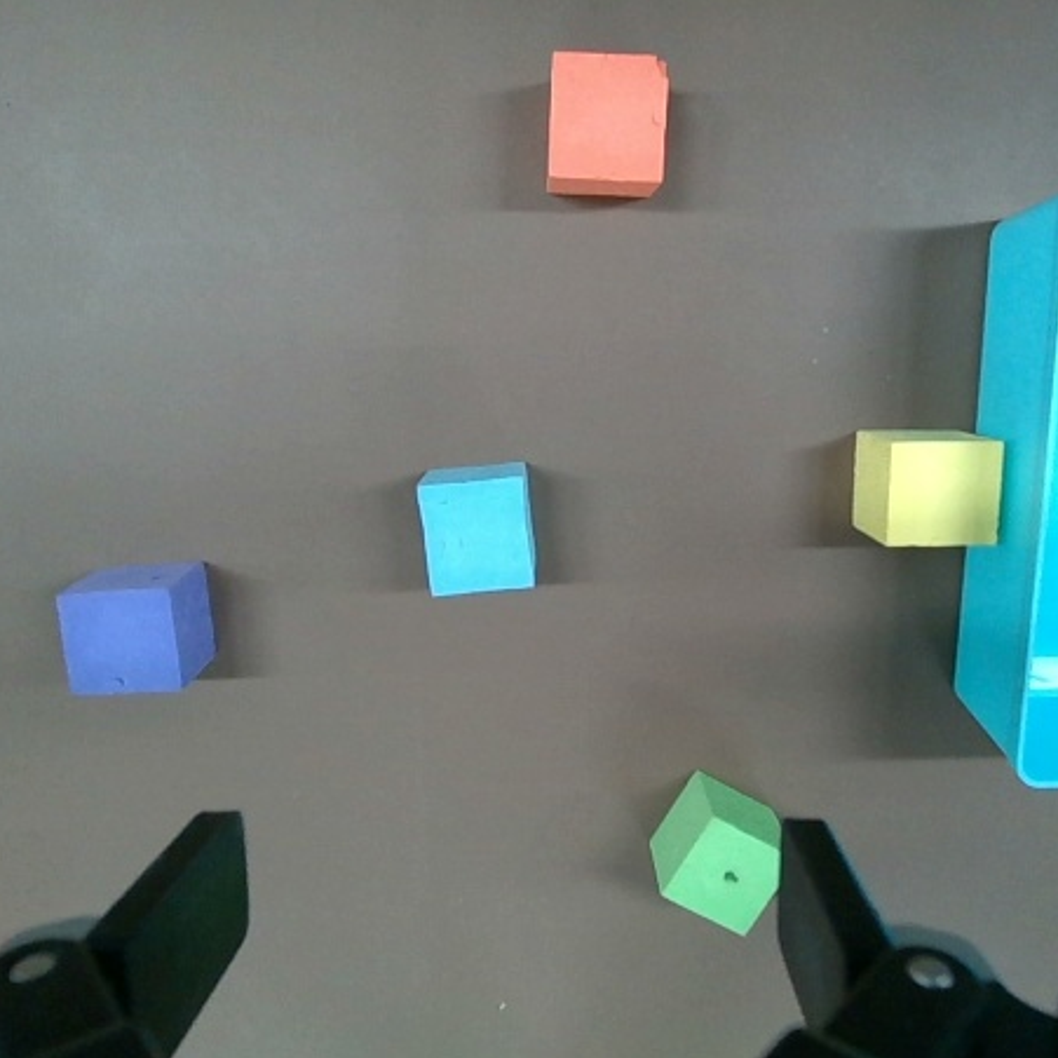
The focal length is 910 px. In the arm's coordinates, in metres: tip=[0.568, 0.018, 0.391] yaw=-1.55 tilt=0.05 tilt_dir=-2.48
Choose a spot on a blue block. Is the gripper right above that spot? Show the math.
Blue block: pixel (134, 622)
Where the gripper would land: (535, 505)
Offset right in the picture: about -0.221 m
Offset up in the picture: about -0.051 m
Picture right, in the arm's axes = (cos(yaw), sin(yaw)) = (cos(-1.55), sin(-1.55)) = (0.021, -1.000)
Picture up, in the arm's axes = (-sin(yaw), cos(yaw)) = (1.000, 0.021)
Move = offset right * picture right + offset up * picture up = -0.221 * (0.021, -1.000) + (-0.051) * (1.000, 0.021) = (-0.056, 0.220) m
Target = tip + move = (0.568, 0.018) + (-0.056, 0.220) = (0.512, 0.238) m
Distance to move = sqrt((-0.056)^2 + 0.220^2) = 0.227 m
Lined up (within 0.02 m)? 0.227 >= 0.02, so no
